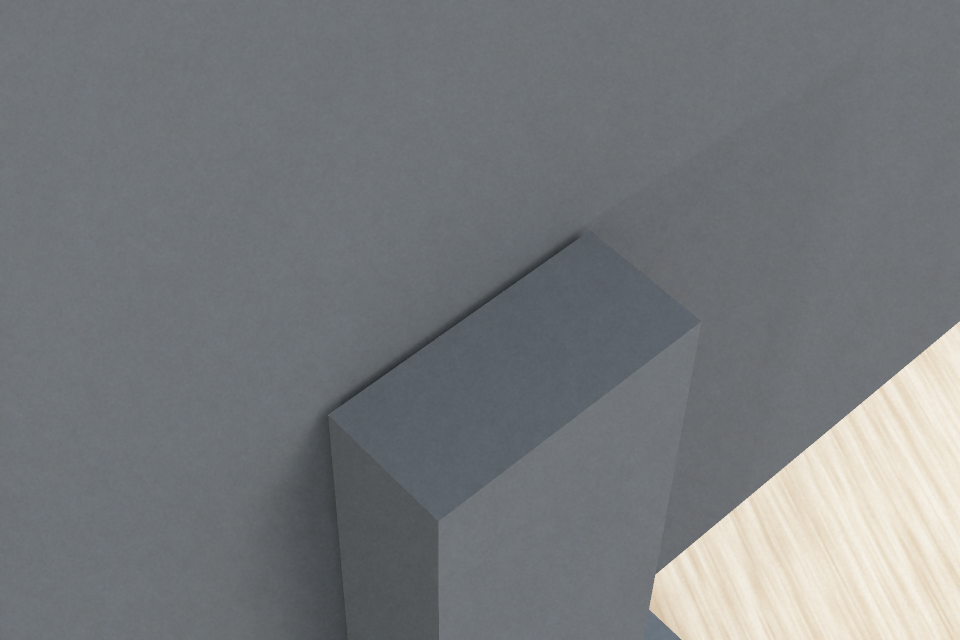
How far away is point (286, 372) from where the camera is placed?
260 millimetres

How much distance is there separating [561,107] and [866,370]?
8.20 inches

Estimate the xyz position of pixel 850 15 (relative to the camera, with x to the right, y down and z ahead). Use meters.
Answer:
(0.065, -0.053, 0.319)

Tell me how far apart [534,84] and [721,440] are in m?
0.17

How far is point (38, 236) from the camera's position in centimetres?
20.5

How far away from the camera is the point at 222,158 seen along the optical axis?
0.720ft

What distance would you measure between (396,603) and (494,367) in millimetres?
46

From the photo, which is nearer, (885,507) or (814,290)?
(814,290)

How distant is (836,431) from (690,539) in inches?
7.40

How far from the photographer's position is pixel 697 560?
58.1 centimetres

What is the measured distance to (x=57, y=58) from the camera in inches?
7.46

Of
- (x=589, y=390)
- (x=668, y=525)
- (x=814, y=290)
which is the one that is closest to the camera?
(x=589, y=390)

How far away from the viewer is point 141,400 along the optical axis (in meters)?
0.24

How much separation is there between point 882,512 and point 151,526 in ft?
1.24

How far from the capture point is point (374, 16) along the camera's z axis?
223mm

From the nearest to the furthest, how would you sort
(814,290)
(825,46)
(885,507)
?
(825,46) → (814,290) → (885,507)

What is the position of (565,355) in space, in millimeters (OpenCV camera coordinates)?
(13, 5, 281)

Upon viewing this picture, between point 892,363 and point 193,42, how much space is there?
300 mm

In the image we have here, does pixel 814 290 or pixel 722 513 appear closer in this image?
pixel 814 290

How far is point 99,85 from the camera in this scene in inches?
7.74

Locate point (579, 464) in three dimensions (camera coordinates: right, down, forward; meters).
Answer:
(0.016, 0.023, 0.286)

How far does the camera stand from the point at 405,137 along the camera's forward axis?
9.62 inches

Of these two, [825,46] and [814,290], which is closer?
[825,46]
